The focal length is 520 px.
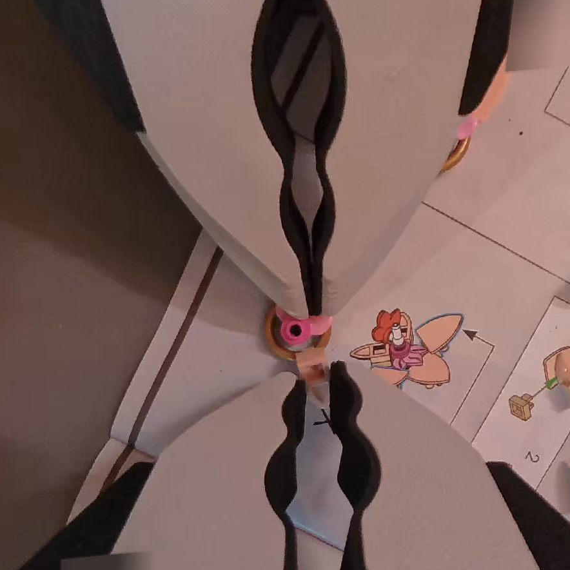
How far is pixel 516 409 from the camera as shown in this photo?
0.143 m

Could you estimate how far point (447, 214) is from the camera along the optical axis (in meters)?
0.151

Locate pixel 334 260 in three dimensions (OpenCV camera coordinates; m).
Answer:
(0.012, -0.004, 0.118)

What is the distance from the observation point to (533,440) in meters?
0.142

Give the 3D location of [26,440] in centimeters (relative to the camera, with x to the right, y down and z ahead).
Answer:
(-7.7, 4.8, 15.6)

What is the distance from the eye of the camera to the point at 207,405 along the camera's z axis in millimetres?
151

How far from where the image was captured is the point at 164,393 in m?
0.153

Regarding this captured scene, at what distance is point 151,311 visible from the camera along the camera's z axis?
0.156m

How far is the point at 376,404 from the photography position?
0.106 m

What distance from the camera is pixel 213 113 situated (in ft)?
0.339

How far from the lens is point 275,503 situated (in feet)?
0.295

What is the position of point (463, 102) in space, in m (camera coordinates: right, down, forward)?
(0.032, -0.030, 0.100)
